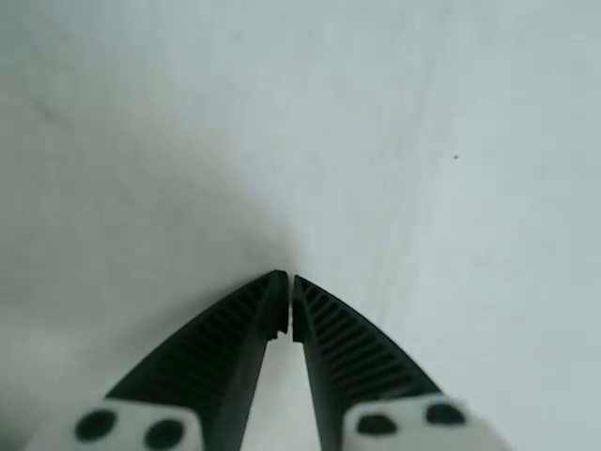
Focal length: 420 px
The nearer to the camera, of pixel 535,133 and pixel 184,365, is pixel 184,365.
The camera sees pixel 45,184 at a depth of 11 centimeters.
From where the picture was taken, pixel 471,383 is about 14 centimeters away.
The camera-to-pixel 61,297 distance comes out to 11 centimeters.
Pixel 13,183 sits 11 centimeters from the camera.
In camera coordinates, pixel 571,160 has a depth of 13 centimeters.
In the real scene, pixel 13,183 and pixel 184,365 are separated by 6 centimeters, point to point.
